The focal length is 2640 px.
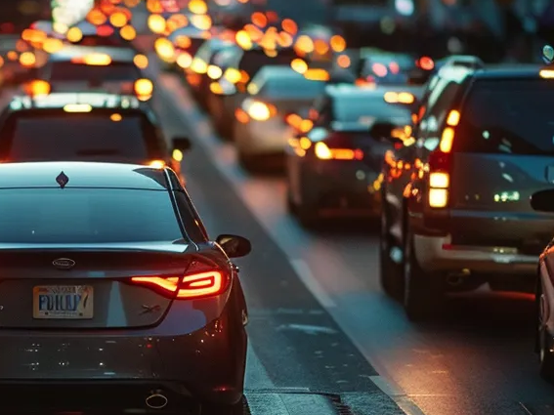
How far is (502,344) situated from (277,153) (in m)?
19.3

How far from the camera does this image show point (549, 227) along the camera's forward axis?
16557mm

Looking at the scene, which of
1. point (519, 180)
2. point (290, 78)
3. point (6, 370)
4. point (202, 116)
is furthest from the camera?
point (202, 116)

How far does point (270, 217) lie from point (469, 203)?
10.9 metres

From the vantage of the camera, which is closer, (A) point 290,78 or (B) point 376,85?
(B) point 376,85

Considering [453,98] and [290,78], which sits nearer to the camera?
[453,98]

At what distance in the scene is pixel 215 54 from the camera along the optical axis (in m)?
55.6

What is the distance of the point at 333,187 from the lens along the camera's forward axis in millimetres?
25778

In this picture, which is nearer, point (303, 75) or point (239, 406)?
point (239, 406)

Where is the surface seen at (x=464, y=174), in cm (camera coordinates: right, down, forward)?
(117, -21, 1669)

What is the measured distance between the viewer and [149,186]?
1211 cm

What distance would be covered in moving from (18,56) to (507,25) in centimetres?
1498

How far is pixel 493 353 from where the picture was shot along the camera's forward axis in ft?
51.6

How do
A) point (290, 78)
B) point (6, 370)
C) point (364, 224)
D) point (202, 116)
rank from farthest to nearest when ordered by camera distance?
point (202, 116), point (290, 78), point (364, 224), point (6, 370)

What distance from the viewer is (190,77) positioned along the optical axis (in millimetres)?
67412

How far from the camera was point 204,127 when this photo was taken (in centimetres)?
5042

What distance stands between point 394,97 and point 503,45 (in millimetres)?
41034

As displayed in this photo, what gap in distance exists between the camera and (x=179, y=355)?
35.8 ft

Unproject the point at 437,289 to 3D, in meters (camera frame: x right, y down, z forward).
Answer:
(1.04, 0.53, 17.29)

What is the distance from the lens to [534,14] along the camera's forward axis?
244 ft

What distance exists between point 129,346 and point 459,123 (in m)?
6.24

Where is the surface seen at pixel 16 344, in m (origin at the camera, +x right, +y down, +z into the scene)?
(-1.07, 0.56, 10.81)

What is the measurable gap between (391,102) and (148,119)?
8.39 metres
